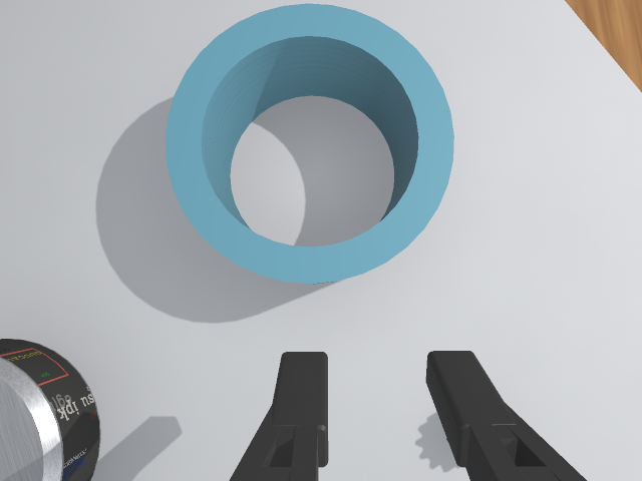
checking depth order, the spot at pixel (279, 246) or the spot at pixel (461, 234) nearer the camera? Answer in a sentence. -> It's the spot at pixel (279, 246).
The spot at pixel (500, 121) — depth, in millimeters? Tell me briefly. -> Maybe 197 millimeters.
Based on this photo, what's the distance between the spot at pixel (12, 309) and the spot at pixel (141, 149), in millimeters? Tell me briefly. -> Roughly 91 millimeters in a straight line.
